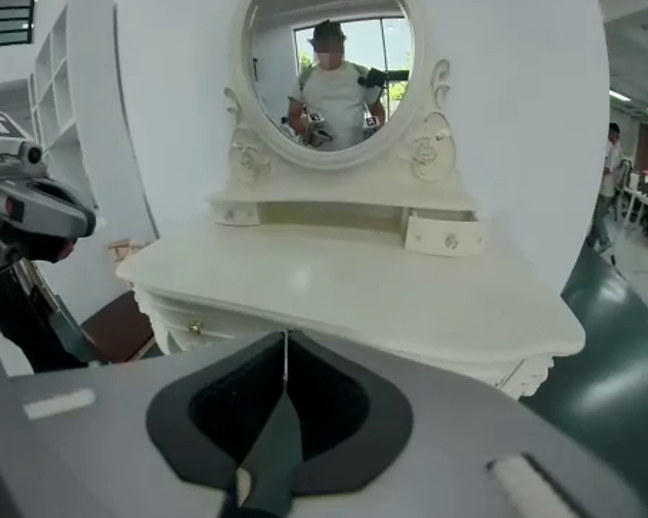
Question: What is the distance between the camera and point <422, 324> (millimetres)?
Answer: Point <422, 324> sits about 305 millimetres away.

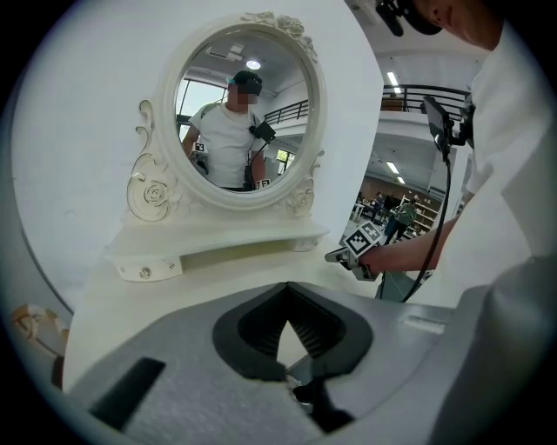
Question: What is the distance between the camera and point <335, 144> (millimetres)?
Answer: Point <335, 144> sits about 557 millimetres away.

